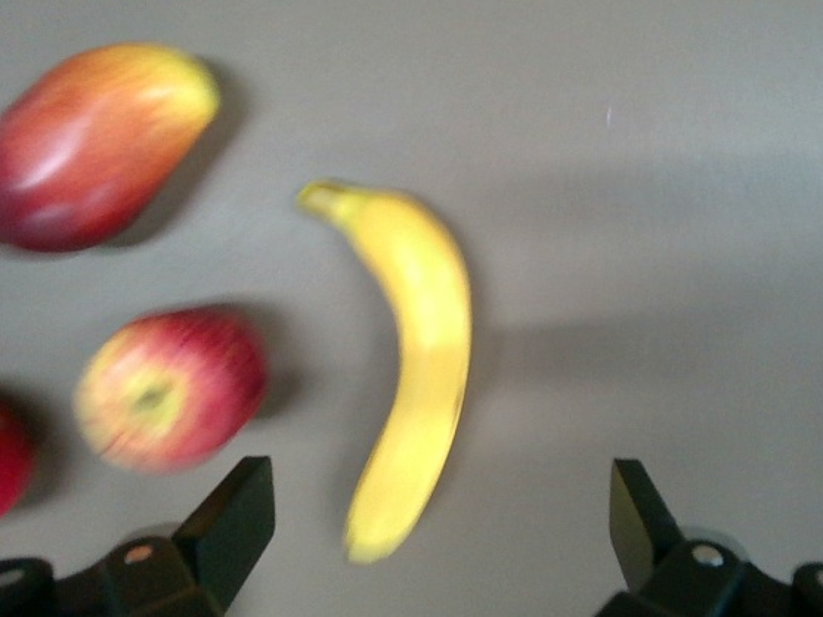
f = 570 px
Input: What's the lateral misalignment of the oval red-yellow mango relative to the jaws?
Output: 14.8 cm to the left
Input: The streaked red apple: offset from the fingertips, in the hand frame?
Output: 11.8 cm to the left, 0.7 cm up, 7.4 cm forward
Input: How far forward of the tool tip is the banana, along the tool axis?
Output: About 10.7 cm
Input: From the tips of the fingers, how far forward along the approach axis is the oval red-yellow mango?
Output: About 8.2 cm
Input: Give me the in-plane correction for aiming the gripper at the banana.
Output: 1.8 cm to the left, 1.4 cm up
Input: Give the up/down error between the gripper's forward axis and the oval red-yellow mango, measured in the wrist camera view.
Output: 11.0 cm up
